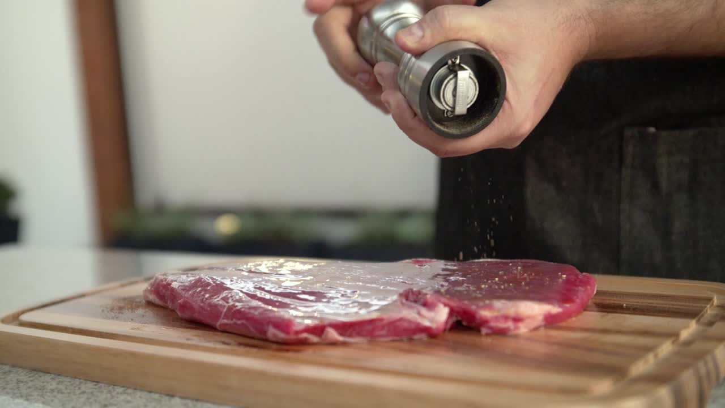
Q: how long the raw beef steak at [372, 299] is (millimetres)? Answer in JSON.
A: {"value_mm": 300}
